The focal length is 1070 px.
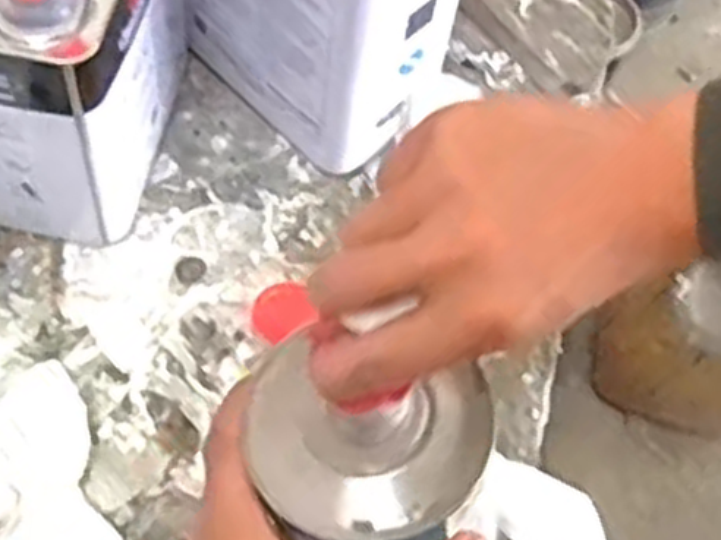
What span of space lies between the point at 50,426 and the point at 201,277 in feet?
0.423

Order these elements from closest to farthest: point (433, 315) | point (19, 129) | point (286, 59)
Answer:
point (433, 315) → point (19, 129) → point (286, 59)

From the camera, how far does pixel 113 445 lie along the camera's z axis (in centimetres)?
60.9

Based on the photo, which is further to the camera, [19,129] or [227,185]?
[227,185]

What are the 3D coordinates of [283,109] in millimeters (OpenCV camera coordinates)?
(-51, -106, 691)

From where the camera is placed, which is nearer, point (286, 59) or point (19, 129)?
point (19, 129)

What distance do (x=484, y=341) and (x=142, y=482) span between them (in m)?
0.323

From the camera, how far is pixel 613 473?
1459 millimetres

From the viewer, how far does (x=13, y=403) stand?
1.964 feet

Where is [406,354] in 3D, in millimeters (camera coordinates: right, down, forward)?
(14, 26, 345)

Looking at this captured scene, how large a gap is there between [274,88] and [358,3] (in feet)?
0.466

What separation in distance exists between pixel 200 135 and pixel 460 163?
0.405 m

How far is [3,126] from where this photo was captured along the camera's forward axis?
1.832 ft

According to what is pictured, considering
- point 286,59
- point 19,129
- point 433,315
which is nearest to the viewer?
point 433,315

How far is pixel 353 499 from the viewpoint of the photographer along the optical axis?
41.8cm

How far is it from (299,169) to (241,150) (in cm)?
4.2

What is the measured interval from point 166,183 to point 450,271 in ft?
1.297

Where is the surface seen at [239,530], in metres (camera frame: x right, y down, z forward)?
(-0.047, 0.098, 0.424)

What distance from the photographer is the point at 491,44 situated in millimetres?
767

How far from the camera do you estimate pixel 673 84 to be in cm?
175.3

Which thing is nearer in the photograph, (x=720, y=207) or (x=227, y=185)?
(x=720, y=207)

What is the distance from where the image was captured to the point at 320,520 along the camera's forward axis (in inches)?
16.33

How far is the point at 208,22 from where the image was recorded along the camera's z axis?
27.15 inches
